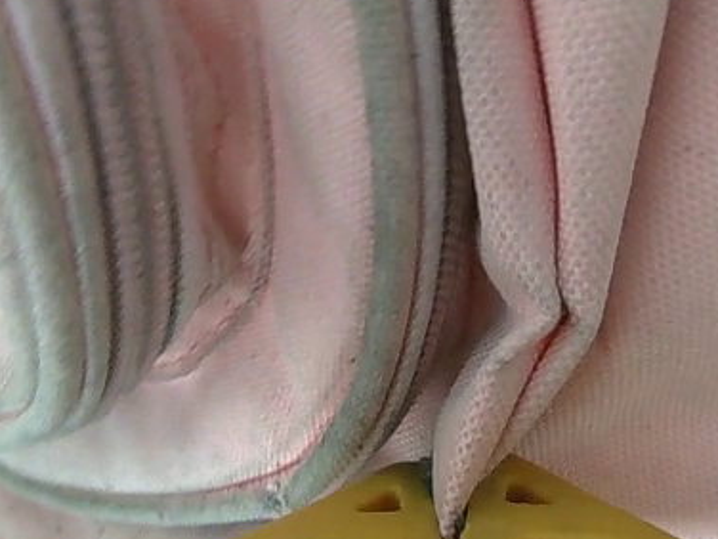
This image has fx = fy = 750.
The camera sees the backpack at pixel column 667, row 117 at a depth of 6.5 centimeters.
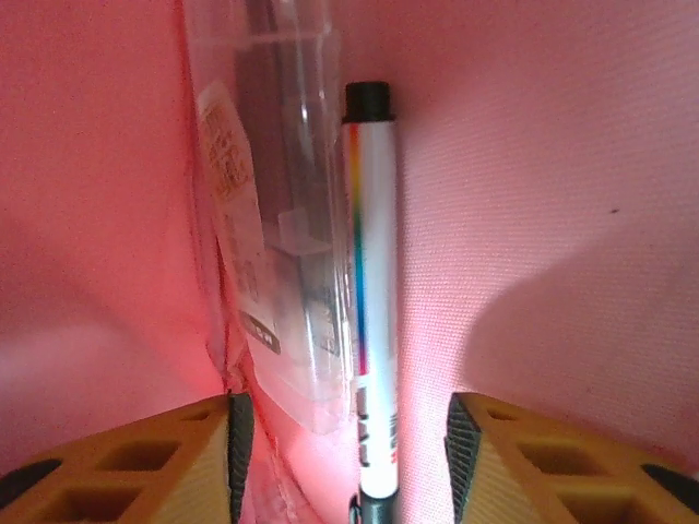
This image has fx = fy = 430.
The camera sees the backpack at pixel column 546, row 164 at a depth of 6.9 centimeters.
